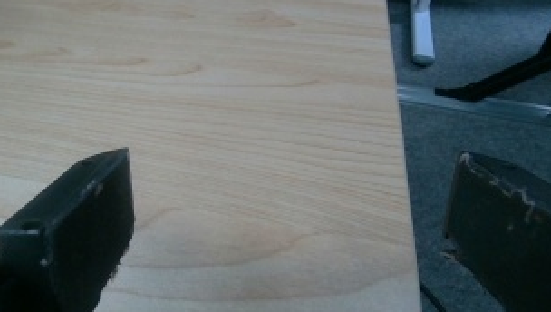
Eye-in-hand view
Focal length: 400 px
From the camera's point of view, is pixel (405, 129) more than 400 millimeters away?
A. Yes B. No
A.

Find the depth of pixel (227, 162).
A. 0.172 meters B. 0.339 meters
A.

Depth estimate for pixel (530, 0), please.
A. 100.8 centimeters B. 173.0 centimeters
B.

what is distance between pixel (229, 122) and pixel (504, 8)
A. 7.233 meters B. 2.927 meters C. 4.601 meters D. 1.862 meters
D.

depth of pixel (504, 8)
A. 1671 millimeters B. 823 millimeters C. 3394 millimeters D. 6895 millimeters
A.

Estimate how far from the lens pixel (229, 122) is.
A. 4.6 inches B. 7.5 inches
B.

